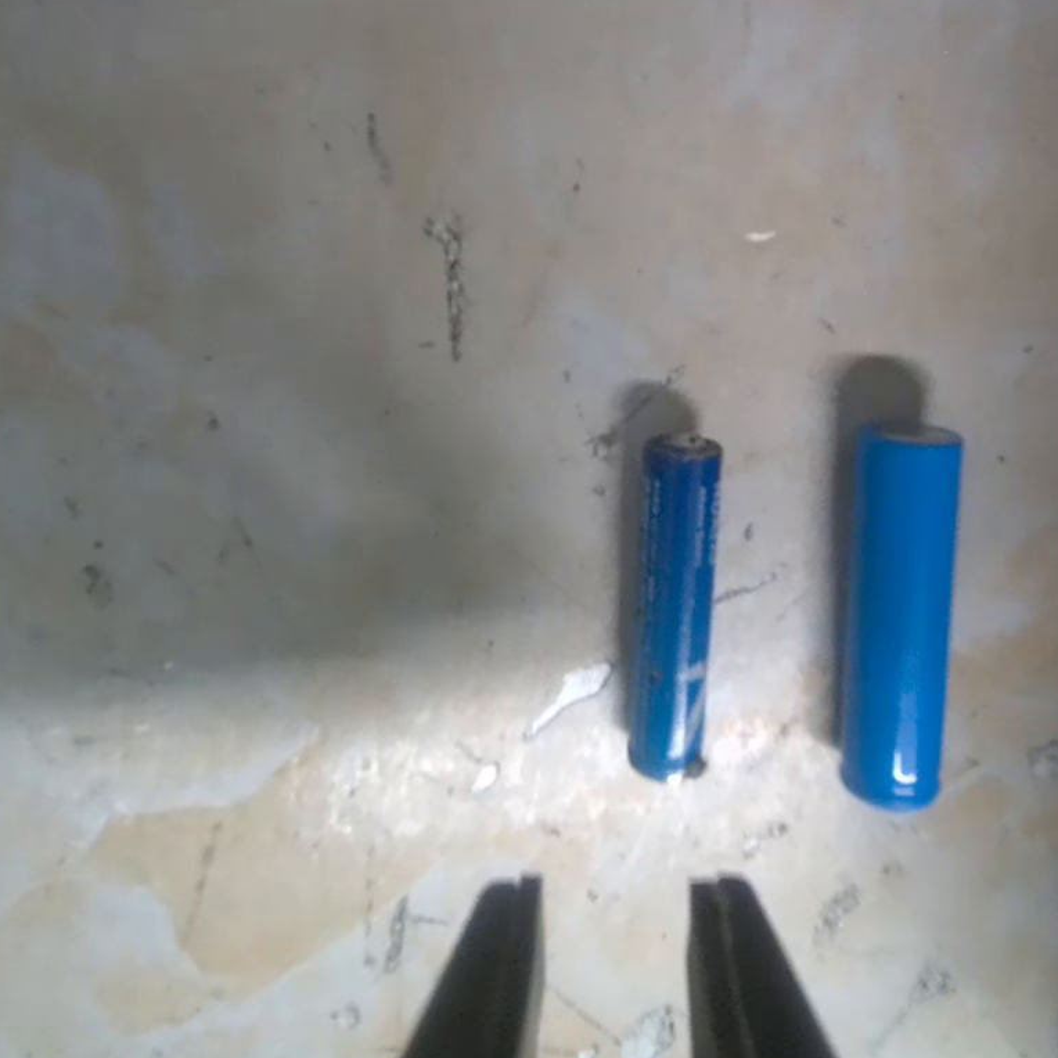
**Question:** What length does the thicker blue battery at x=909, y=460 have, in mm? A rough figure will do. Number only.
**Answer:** 49

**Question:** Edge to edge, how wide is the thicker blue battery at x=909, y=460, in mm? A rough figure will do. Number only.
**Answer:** 13

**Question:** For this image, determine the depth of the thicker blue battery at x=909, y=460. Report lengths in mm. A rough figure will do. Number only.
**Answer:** 119

